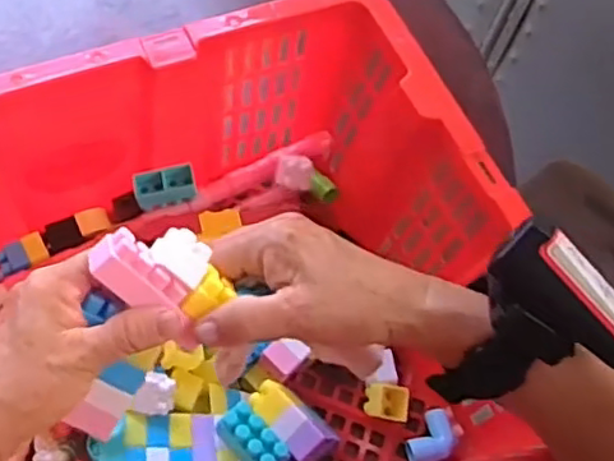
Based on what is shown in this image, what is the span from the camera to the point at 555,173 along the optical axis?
856 millimetres

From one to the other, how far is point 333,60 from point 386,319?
0.267 m

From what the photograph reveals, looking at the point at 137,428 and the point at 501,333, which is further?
the point at 137,428

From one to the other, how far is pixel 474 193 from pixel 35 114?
287mm

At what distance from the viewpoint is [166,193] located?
57.7 centimetres

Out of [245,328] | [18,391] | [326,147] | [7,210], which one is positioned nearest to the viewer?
[18,391]

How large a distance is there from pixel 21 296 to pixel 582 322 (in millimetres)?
255

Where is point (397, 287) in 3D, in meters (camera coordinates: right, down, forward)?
(0.042, 0.028, 0.379)

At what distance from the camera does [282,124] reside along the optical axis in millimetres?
623

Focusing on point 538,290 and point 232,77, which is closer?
point 538,290

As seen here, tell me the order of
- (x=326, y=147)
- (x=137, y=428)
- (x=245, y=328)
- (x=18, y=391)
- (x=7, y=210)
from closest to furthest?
(x=18, y=391), (x=245, y=328), (x=137, y=428), (x=7, y=210), (x=326, y=147)

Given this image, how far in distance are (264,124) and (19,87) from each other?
0.687 ft

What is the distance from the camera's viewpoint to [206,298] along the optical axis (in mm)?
375

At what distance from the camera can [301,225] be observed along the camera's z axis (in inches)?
15.42

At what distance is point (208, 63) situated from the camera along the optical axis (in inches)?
20.63

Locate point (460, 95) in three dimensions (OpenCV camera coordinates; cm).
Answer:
(14.1, -12.7, 74.2)

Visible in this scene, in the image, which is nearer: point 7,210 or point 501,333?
point 501,333

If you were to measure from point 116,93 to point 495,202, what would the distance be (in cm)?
25.4

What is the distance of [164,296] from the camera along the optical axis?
0.368 meters

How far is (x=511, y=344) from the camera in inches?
14.61

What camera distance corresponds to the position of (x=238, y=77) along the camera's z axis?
0.557m

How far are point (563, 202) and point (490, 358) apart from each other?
1.648 ft

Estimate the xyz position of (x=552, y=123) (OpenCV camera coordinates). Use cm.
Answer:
(30.7, -13.7, 102.7)
